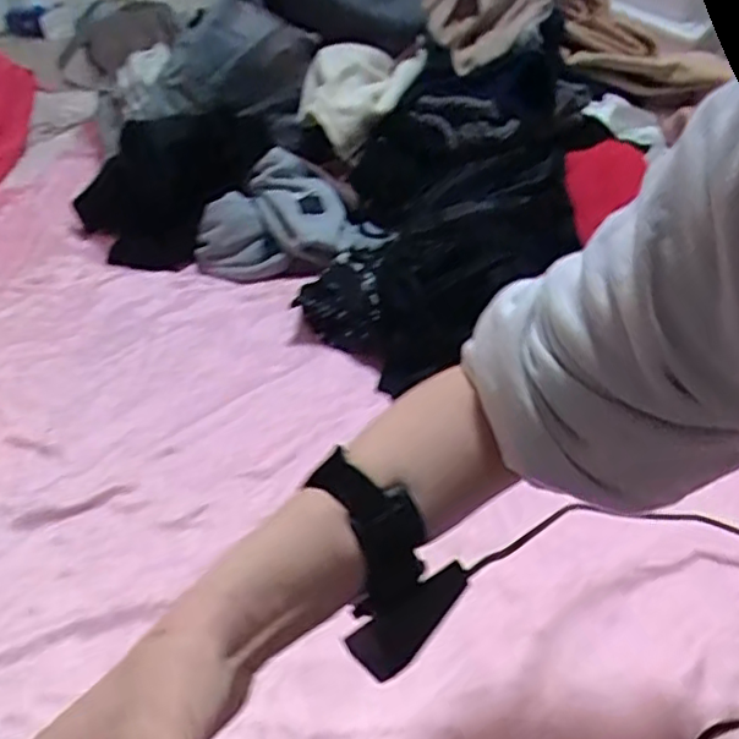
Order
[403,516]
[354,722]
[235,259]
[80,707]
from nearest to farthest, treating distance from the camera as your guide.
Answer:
[80,707]
[403,516]
[354,722]
[235,259]

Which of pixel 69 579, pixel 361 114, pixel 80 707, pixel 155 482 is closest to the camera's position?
pixel 80 707

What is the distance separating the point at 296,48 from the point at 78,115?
1.206m

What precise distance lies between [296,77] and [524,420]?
104.5 centimetres

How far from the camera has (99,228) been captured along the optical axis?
3.683 ft

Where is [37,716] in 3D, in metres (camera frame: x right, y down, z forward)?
(-0.249, 0.260, 0.546)

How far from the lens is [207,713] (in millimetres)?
272

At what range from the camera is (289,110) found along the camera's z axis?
4.046ft

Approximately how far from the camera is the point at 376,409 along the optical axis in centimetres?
80.2

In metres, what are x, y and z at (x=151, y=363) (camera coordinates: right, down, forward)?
(-0.271, -0.007, 0.905)

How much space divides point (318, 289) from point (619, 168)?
455 mm

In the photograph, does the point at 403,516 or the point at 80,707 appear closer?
the point at 80,707

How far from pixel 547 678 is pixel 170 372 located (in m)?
0.561

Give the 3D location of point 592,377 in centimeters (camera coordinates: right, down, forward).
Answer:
(10.3, 0.4, 33.8)

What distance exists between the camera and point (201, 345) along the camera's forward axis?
92.3cm

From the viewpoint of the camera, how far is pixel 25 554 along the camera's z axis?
0.672 meters

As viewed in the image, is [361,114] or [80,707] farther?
[361,114]

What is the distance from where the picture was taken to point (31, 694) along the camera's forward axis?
0.560 m

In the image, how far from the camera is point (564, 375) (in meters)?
0.345

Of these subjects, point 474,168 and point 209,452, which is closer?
point 209,452

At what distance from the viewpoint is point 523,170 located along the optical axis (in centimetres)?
108.9

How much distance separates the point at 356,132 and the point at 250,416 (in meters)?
0.561

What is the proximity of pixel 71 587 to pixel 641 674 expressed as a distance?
0.473 metres
